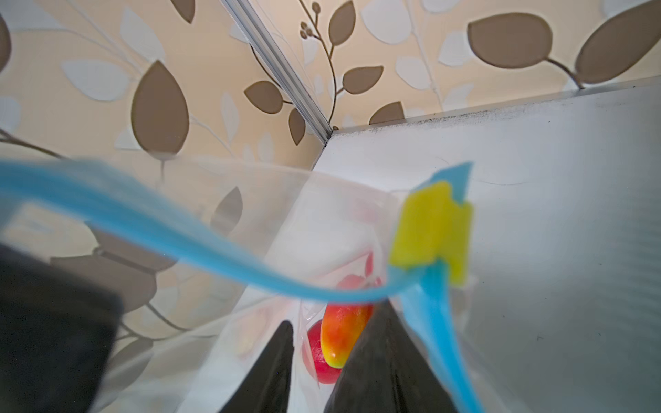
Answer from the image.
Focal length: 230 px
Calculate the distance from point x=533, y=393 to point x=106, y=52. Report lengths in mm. Estimated: 643 millimeters.
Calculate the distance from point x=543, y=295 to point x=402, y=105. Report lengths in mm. Estimated: 397 millimeters.
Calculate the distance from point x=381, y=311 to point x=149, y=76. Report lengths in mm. Estimated: 502 millimeters.
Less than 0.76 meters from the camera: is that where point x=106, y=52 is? Yes
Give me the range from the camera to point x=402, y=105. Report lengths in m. The camera is 0.502 meters from point x=402, y=105.
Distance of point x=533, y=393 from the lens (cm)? Approximately 19.5 centimeters.
